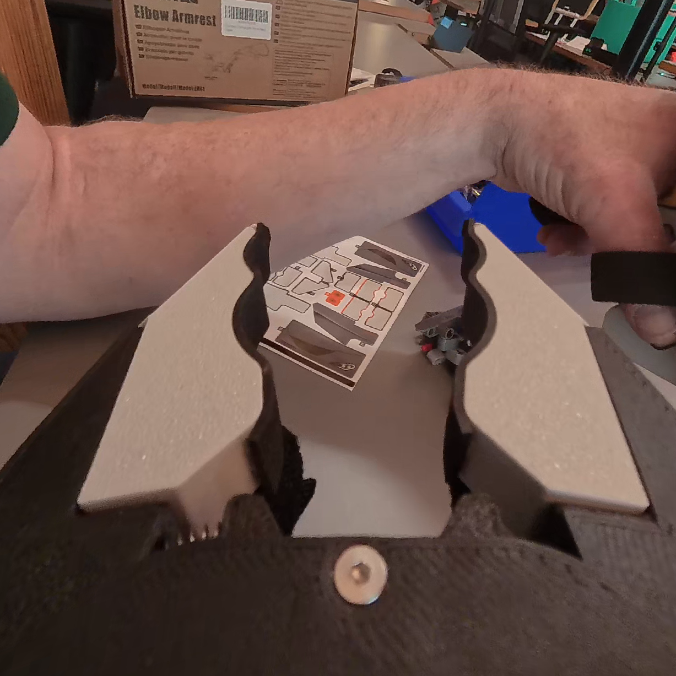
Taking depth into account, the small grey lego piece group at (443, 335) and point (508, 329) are 202 mm apart.
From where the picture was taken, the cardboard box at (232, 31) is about 495 mm away.
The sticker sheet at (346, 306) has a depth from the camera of 329 mm.
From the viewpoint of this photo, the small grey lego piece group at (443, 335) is 287 mm away.
